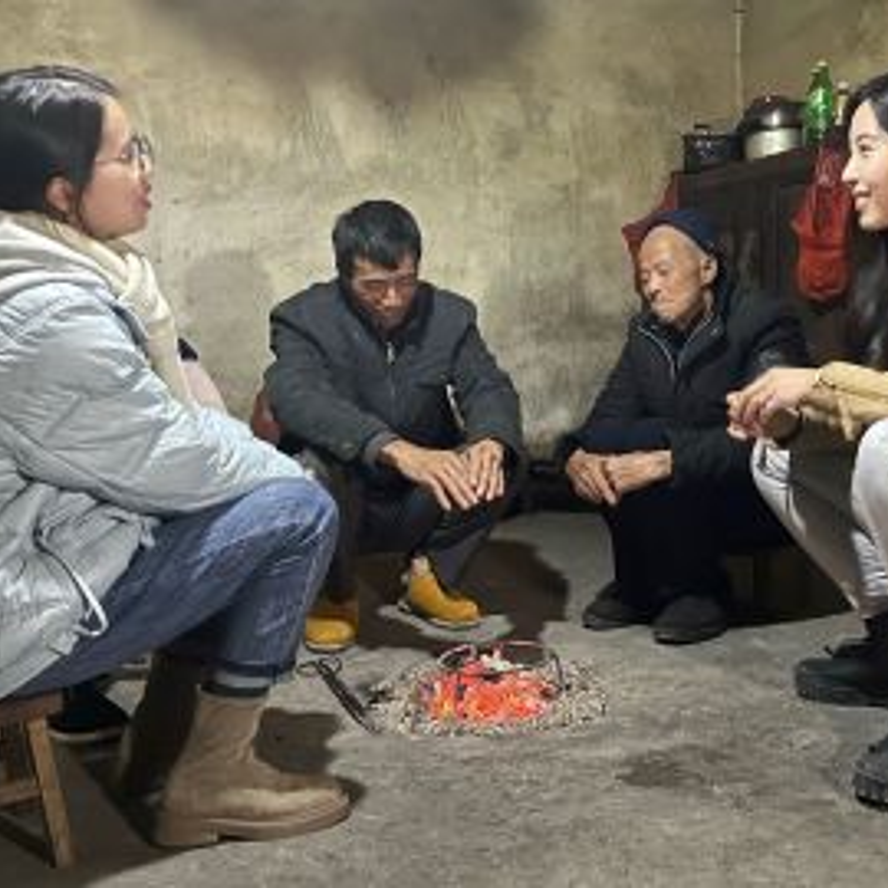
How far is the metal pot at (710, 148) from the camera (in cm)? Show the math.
Edge pixels: (681, 148), (740, 148)
Physical size ≈ 27.6 cm
Apparent size = 740 - 681 = 59 px
Focal length ≈ 1200 px
Distance from the camera = focal length · physical size / apparent size = 1200 · 27.6 / 59 = 561.4 cm
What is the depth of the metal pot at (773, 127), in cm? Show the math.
Edge pixels: (736, 127), (803, 127)
Physical size ≈ 28.9 cm
Apparent size = 803 - 736 = 67 px
Distance from the camera = focal length · physical size / apparent size = 1200 · 28.9 / 67 = 517.6 cm
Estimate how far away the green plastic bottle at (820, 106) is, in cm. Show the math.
Edge pixels: (825, 60), (814, 144)
Physical size ≈ 34.9 cm
Apparent size = √((825 - 814)² + (144 - 60)²) = 85 px
Distance from the camera = focal length · physical size / apparent size = 1200 · 34.9 / 85 = 492.7 cm
